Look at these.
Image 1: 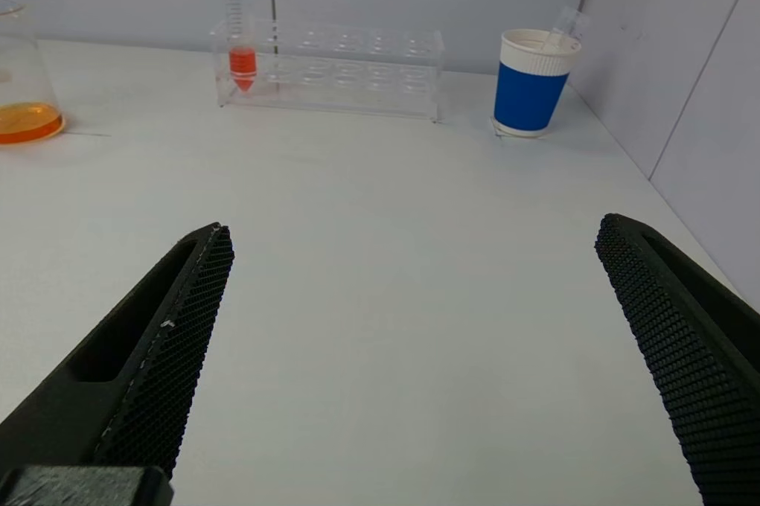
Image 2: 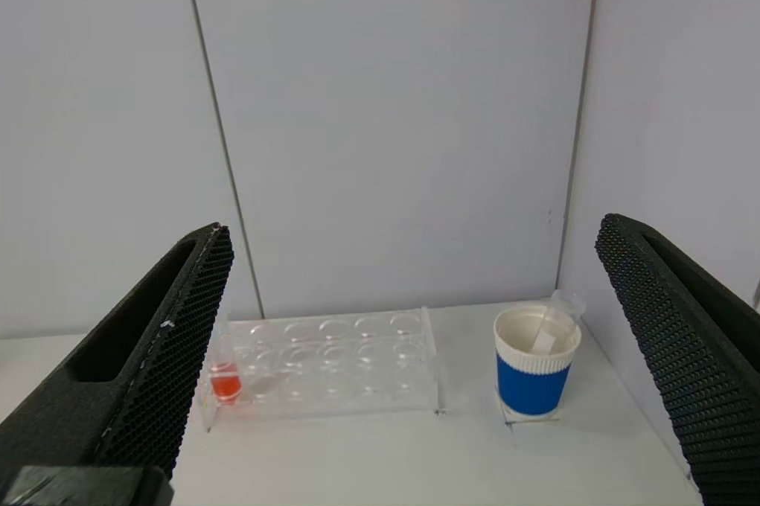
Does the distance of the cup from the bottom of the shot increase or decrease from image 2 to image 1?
increase
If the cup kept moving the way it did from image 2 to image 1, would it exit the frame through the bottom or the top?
the top
